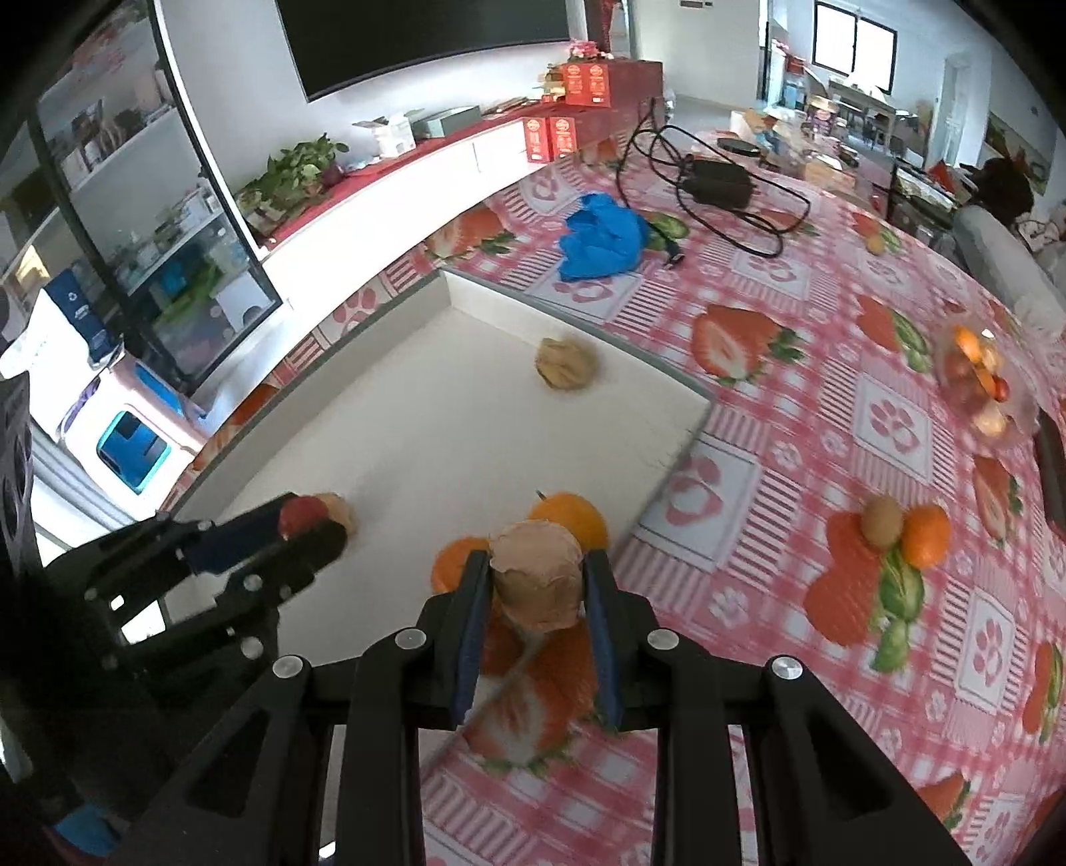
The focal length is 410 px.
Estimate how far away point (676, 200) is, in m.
0.373
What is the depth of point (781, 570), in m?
0.169
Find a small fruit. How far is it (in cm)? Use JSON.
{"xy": [883, 515], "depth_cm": 15.4}
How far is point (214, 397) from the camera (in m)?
1.105
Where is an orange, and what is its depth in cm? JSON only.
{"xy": [567, 509], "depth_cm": 16.4}
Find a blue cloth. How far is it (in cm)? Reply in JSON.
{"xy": [605, 242], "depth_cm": 30.9}
